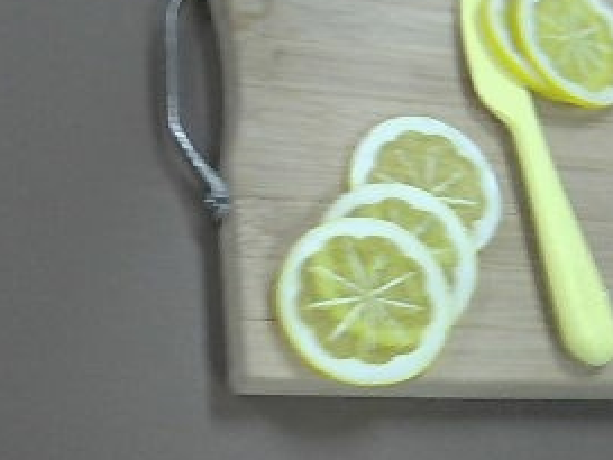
From the viewpoint of this photo, pixel x=225, y=351 is 34.5 cm away.
The straight-line distance between pixel x=225, y=351 and pixel x=317, y=261 is 4.3 cm.
The estimated distance from pixel x=180, y=59 to pixel x=99, y=254 is 8.7 cm.
In camera coordinates, pixel x=99, y=254 has a depth of 34.5 cm.
